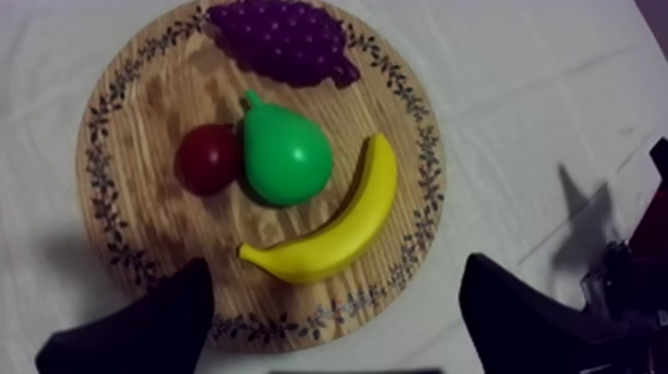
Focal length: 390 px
measured depth of the spot at (350, 343) = 31.7 cm
the spot at (651, 175) depth from viewpoint = 52.9 cm
the spot at (614, 19) or the spot at (547, 135) in front = The spot at (547, 135)
point-to-point distance the spot at (651, 175)–the spot at (515, 131) = 38.8 cm
point-to-point distance the spot at (232, 266)–the spot at (350, 343) = 12.2 cm
sensor-to-spot at (232, 266) distance = 29.6 cm
3D distance between the spot at (614, 19) and the spot at (34, 271) = 101.9 cm
